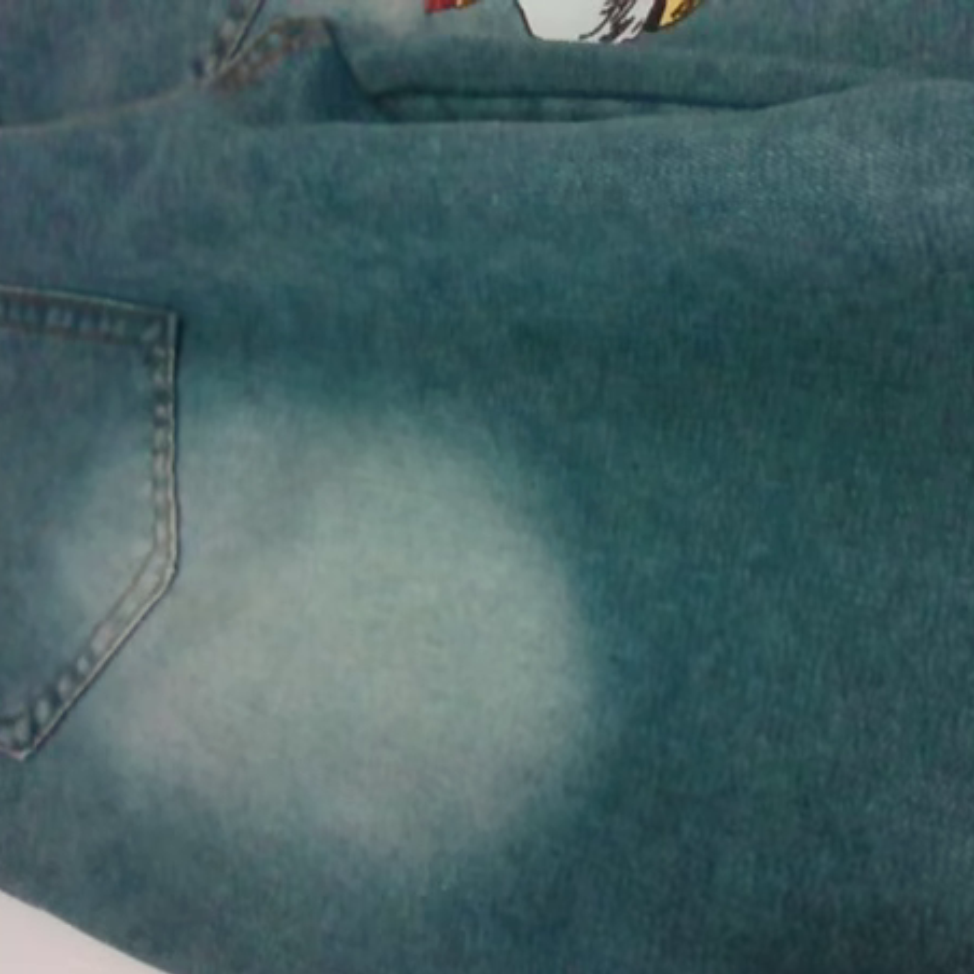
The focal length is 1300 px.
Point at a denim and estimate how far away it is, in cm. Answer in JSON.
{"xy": [649, 529], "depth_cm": 25.0}
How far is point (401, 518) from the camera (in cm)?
27.9
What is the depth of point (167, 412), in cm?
31.8
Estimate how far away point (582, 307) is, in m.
0.260
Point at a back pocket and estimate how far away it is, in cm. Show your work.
Location: (54, 410)
Endpoints: (56, 294), (56, 727)
Size in the image = 727 − 294 = 433 px
Real size ≈ 11.2 cm
Depth = focal length × real size / size in the image = 1300 × 11.2 / 433 = 33.6 cm
